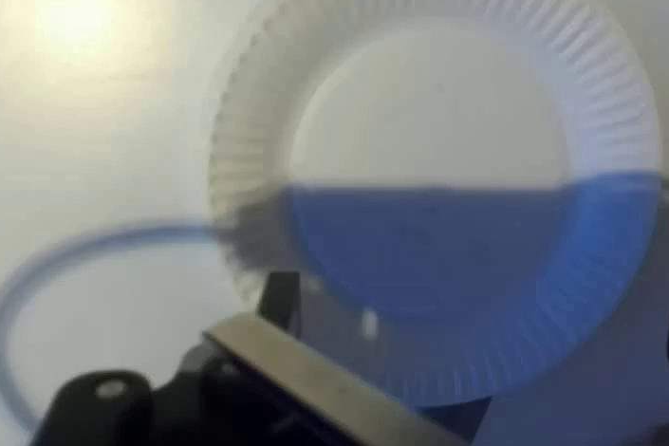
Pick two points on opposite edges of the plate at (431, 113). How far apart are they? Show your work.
True span ~ 22.5 cm
Edges: (244, 38), (629, 278)
Span in the image = sqrt((629 - 244)**2 + (278 - 38)**2) = 454 px
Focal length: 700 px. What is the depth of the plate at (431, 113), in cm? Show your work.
Distance from the camera = focal length * true span / span in the image = 700 * 22.5 / 454 = 34.7 cm
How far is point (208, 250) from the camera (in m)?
0.33
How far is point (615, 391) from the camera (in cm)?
36.5
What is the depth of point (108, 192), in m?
0.31
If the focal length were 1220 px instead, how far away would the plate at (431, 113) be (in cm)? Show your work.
Distance from the camera = focal length * true span / span in the image = 1220 * 22.5 / 454 = 60.5 cm
